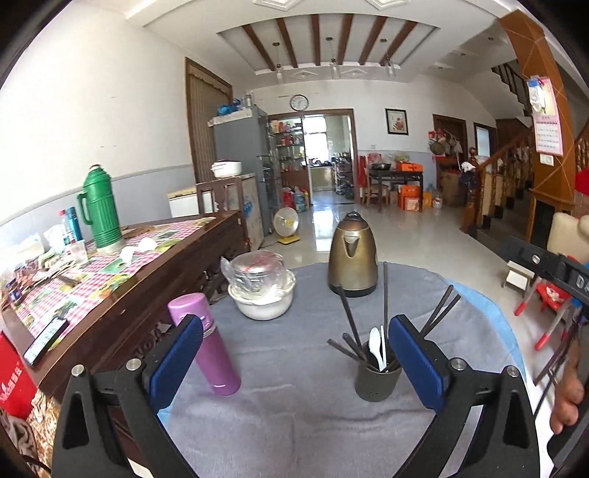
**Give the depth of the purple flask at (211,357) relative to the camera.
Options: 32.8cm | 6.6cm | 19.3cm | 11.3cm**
32.8cm

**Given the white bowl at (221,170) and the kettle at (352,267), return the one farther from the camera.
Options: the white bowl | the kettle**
the white bowl

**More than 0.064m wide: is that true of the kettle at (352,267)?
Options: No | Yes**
Yes

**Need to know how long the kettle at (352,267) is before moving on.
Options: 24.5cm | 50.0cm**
24.5cm

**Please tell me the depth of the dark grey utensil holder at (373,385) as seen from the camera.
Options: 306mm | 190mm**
306mm

